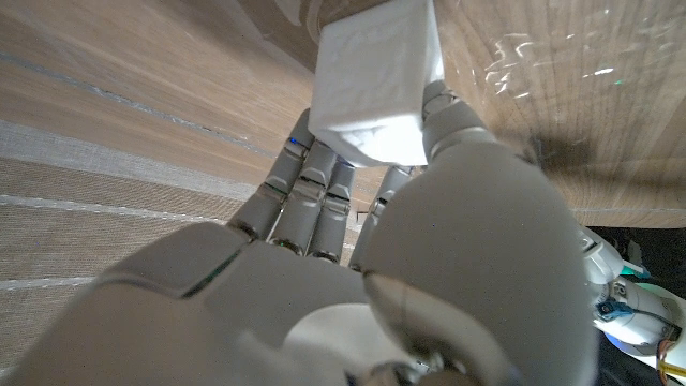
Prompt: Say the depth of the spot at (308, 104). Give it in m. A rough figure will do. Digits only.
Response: 0.19

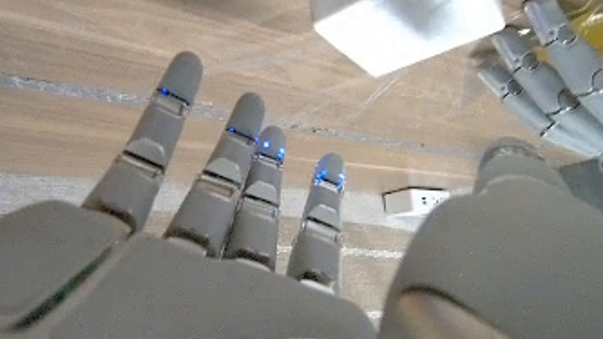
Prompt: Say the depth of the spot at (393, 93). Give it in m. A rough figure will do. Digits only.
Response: 0.34

